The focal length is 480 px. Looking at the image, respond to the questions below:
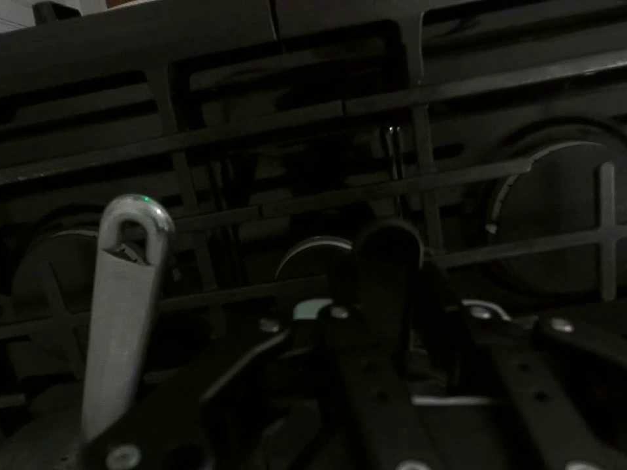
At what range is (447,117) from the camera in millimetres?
322

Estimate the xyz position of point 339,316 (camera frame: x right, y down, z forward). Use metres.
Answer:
(0.007, 0.021, 0.125)

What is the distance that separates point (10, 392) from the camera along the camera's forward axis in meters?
0.361

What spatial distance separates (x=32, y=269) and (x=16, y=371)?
0.290 feet

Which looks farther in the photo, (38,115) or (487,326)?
(38,115)

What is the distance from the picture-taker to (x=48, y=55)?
275 mm

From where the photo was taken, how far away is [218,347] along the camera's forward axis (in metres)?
0.110

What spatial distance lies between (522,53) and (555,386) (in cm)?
26.1

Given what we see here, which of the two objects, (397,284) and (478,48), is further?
(478,48)

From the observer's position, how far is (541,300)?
0.352m

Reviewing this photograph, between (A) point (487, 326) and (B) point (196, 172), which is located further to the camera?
(B) point (196, 172)

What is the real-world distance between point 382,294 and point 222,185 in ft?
0.611

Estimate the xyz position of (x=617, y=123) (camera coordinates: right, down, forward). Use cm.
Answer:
(20.1, -7.4, 32.5)

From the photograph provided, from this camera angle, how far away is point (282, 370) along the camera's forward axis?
117 millimetres

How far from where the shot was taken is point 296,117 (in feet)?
0.926

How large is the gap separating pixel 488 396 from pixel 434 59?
0.812 ft

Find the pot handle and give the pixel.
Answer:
(120, 327)

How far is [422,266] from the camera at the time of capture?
0.162m

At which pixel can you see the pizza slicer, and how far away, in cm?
[388, 273], 16.5 cm
